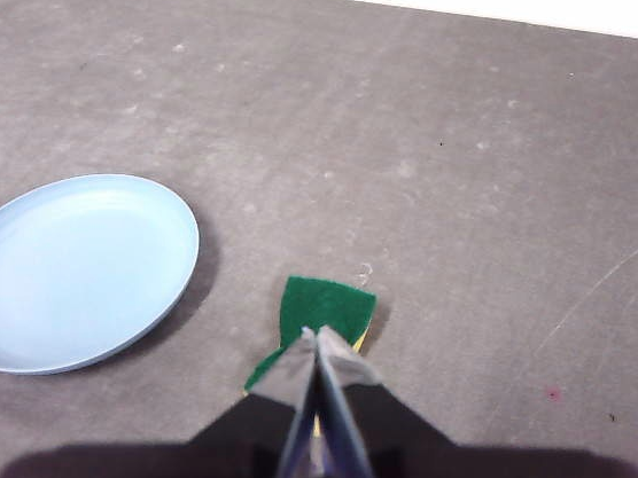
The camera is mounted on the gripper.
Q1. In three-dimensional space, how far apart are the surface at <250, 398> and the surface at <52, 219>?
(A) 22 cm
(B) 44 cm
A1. B

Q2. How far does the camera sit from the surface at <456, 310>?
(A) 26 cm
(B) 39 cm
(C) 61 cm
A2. B

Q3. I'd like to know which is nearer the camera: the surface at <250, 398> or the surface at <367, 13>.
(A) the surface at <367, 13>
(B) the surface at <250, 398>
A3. B

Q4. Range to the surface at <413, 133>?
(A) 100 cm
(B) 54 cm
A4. B

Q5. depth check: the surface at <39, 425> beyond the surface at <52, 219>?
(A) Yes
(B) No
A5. B

